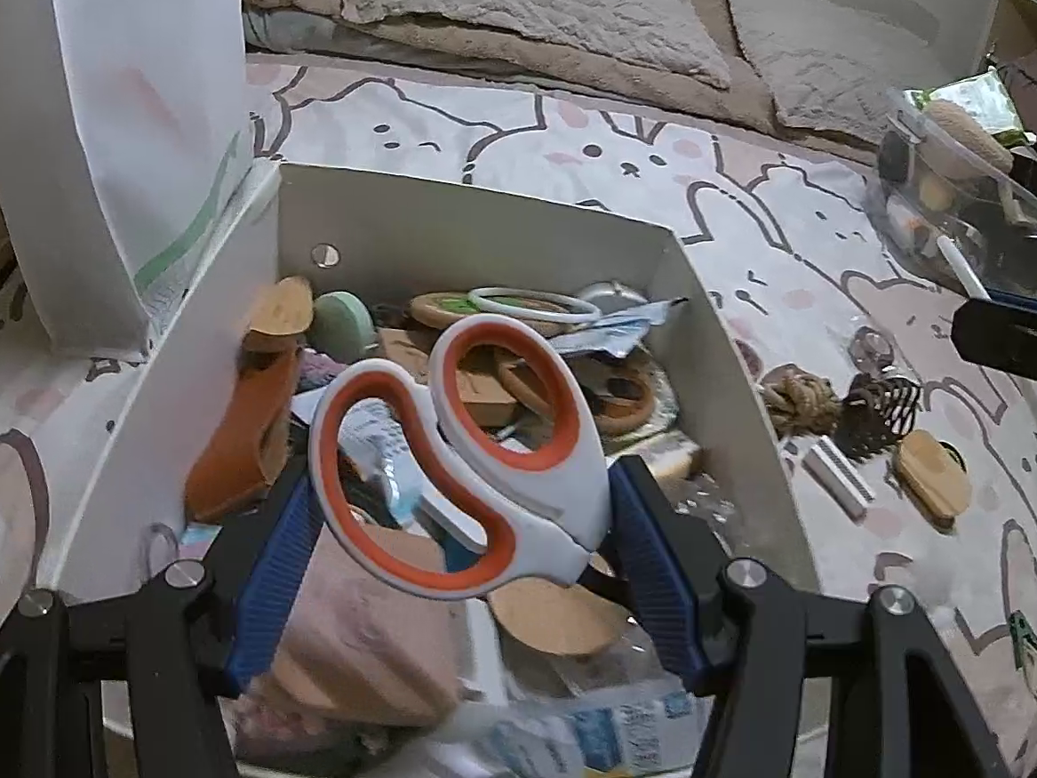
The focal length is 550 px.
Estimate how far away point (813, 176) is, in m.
0.70
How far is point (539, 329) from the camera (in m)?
0.30
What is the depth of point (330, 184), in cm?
32.9
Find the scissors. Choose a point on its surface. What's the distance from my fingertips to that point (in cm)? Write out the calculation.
Where the fingertips would meet: pixel (459, 470), depth ≈ 13.1 cm
Scissors: pixel (537, 504), depth ≈ 10.9 cm
Forward = object depth - fingertip depth = 10.9 - 13.1 = -2.2 cm
Right of the fingertips ≈ 1.6 cm
Down from the fingertips ≈ 0.2 cm
Straight-line distance = √(forward² + right² + down²) = √((-2.2)² + 1.6² + 0.2²) = 2.7 cm
